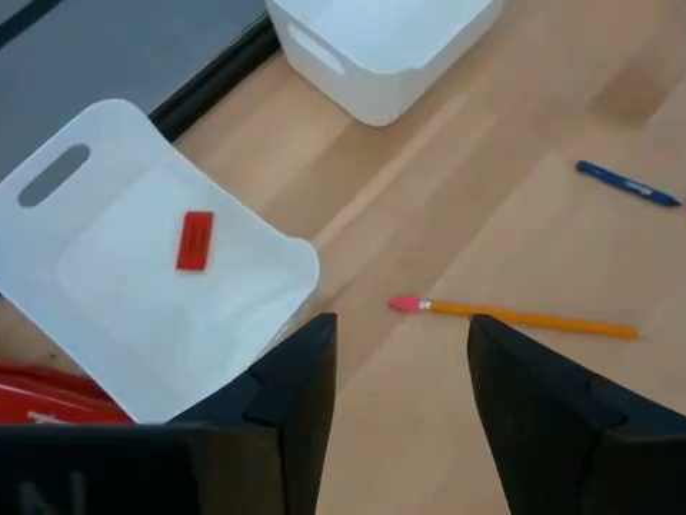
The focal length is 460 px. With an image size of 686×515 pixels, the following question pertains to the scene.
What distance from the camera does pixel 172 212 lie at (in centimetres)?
37.4

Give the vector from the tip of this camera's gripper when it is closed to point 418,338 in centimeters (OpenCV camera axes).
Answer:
(4.2, 4.0, 23.5)

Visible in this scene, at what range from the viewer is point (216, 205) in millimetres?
354

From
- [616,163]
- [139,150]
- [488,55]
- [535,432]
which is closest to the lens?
[535,432]

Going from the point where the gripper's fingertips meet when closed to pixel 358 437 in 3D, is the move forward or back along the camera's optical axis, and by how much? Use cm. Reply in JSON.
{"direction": "forward", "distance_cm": 21.6}

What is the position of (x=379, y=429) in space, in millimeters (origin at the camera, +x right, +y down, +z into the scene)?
(26, 122, 326)

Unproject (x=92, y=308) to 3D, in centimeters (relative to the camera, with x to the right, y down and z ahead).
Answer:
(-18.7, 3.8, 35.0)

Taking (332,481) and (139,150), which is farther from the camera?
(139,150)

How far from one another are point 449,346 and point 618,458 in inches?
11.67

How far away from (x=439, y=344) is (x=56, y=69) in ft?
5.029

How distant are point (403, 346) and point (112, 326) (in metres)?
0.217

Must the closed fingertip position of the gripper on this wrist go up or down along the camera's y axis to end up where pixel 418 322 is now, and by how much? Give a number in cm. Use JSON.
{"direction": "down", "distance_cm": 2.9}

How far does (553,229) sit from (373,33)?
0.772 feet

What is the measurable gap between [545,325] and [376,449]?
15.5 cm

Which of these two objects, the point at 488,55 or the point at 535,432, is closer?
the point at 535,432

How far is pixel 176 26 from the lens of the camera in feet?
4.699

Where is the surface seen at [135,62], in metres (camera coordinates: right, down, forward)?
(-0.619, -0.581, 1.399)

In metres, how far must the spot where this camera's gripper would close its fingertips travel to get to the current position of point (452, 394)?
0.246

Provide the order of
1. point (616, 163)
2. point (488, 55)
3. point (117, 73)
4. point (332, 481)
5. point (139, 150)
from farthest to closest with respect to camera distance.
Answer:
1. point (117, 73)
2. point (488, 55)
3. point (616, 163)
4. point (139, 150)
5. point (332, 481)

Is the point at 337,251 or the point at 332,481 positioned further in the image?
the point at 337,251

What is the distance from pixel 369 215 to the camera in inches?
14.70

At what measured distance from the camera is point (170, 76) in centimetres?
138.3

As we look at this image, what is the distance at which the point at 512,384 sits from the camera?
0.079 metres

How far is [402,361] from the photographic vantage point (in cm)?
34.0

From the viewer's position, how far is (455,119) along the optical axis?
39.7 centimetres

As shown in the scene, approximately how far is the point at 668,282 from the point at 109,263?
43.6 cm

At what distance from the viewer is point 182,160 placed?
13.09 inches
